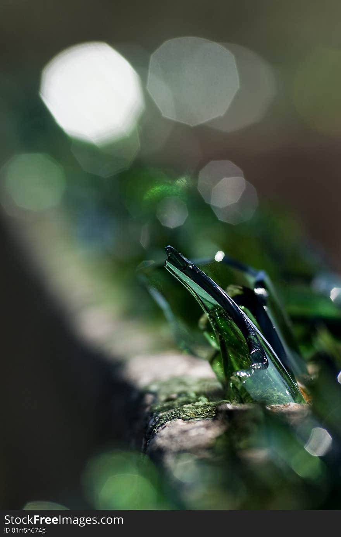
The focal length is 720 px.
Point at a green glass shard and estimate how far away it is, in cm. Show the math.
Location: (228, 327)
Edge pixels: (166, 248), (295, 401)
Apparent size = sqrt((295 - 166)^2 + (401 - 248)^2) = 200 px
Actual size: about 5.0 cm
Distance from the camera = focal length * actual size / apparent size = 720 * 5.0 / 200 = 18.0 cm
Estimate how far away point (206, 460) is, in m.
0.17
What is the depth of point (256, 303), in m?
0.19
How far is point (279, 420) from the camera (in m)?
0.17
